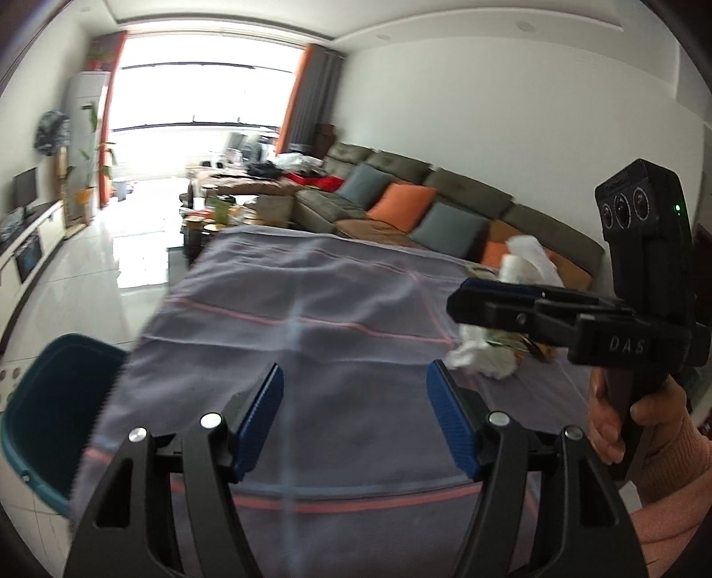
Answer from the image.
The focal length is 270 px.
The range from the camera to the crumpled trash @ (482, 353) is 0.8 feet.
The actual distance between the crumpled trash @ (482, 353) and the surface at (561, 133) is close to 6.4 feet.
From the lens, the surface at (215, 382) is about 0.5 feet away.
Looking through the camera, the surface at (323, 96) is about 9.8 feet away.
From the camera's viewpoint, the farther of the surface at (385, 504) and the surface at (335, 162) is the surface at (335, 162).
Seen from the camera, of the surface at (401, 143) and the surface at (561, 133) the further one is the surface at (401, 143).
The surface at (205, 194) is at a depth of 4.7 feet.
